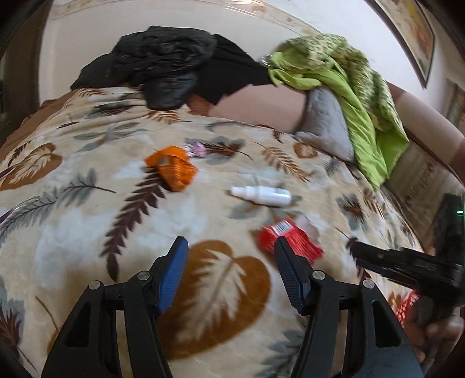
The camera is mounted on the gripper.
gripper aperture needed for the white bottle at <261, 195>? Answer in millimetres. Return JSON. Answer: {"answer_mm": 31}
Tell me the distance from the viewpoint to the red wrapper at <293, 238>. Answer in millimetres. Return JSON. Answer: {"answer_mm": 222}
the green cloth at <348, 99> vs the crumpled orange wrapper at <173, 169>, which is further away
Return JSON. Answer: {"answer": "green cloth"}
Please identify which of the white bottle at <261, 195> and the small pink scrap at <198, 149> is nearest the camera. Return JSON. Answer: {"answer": "white bottle"}
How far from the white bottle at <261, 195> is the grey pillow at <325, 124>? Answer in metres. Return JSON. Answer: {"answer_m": 0.500}
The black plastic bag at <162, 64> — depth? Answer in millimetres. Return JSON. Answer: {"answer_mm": 415}
